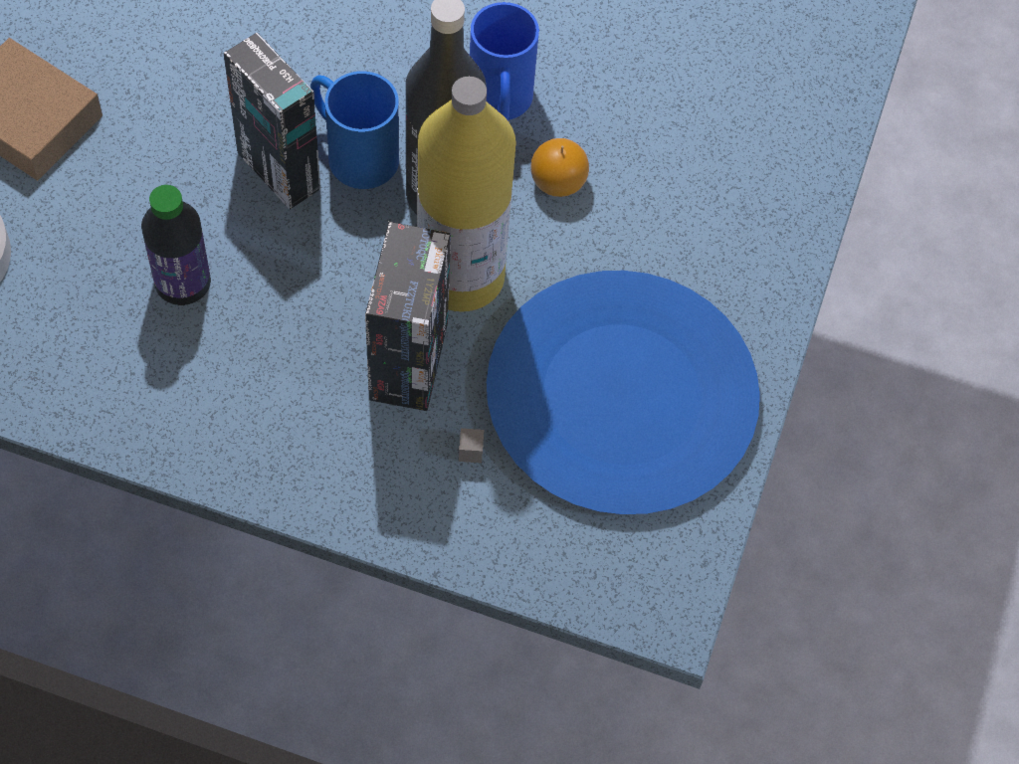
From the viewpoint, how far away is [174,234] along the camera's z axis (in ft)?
5.98

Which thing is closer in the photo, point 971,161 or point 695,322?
point 695,322

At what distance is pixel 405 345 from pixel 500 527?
199 mm

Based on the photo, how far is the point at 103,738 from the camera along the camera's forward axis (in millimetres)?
1629

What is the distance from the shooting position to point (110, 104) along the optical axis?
80.01 inches

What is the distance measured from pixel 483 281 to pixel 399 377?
5.37 inches

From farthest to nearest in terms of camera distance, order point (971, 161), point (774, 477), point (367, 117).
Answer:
point (971, 161)
point (774, 477)
point (367, 117)

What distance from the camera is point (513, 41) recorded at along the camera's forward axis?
2.03 m

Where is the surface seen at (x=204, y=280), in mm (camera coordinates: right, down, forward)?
(-299, -100, 1913)

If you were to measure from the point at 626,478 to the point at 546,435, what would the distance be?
0.09 m

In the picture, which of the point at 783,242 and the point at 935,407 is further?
the point at 935,407

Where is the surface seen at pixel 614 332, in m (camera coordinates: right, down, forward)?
(0.104, -0.049, 1.930)

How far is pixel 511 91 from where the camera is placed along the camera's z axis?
6.564 feet

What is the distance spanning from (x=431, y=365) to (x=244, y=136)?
1.072 ft

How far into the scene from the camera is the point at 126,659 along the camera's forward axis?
2.40 m

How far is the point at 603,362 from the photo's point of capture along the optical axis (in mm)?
1914

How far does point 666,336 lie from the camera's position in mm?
1930
